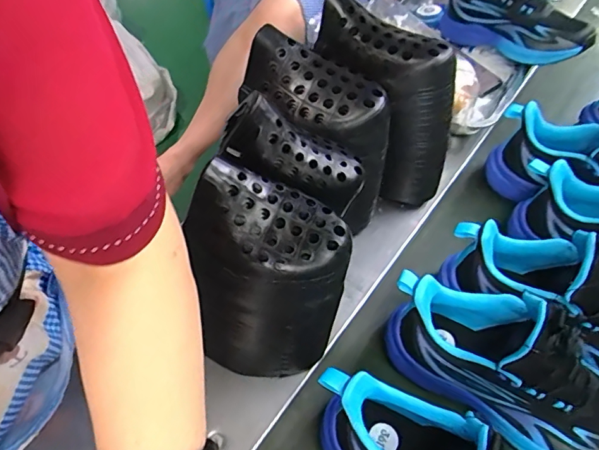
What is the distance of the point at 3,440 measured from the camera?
348mm

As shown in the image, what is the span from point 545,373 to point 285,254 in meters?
0.237

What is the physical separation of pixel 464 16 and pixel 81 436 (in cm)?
77.0

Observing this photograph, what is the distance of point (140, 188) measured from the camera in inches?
8.92

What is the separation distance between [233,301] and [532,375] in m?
0.256

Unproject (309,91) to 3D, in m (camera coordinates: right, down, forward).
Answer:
(0.010, -0.131, 0.460)

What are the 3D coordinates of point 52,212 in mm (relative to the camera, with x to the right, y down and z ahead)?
(-106, -6, 202)

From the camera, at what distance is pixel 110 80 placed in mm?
211

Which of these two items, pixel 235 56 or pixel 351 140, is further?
pixel 235 56

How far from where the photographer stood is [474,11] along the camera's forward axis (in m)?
0.717

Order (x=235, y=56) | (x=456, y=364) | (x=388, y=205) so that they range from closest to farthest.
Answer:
(x=456, y=364)
(x=388, y=205)
(x=235, y=56)

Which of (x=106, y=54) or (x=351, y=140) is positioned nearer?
(x=106, y=54)

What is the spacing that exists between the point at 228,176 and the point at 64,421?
0.284m

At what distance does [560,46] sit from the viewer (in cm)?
65.3

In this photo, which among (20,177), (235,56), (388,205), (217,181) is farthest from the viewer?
(235,56)

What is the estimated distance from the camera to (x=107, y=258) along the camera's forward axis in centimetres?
22.3

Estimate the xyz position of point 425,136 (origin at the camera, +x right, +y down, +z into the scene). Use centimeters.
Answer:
(13.4, -9.4, 49.8)

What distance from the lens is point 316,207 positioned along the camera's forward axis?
36.6cm

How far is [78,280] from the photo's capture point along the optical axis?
0.782 ft

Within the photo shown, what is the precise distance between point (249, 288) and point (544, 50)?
57.3 cm

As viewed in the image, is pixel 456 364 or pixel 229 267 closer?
pixel 229 267

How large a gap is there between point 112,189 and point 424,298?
0.300 metres

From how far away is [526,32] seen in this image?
2.219 feet
